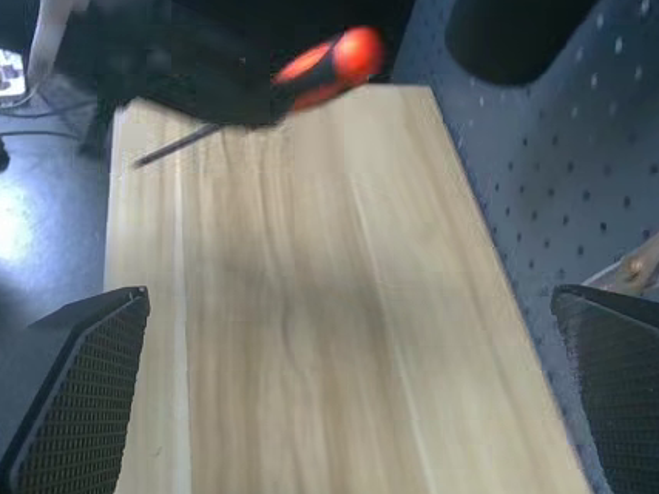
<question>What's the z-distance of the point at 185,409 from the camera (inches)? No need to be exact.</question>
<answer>About 14 inches from the camera.</answer>
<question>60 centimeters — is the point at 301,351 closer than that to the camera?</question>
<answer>Yes.</answer>
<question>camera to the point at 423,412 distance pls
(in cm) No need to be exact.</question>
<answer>It's 38 centimeters away.</answer>
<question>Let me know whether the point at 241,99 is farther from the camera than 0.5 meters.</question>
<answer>No.</answer>
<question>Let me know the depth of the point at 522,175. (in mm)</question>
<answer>Roughly 444 millimeters.</answer>
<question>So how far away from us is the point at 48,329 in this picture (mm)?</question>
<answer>The point at 48,329 sits about 78 millimeters away.</answer>
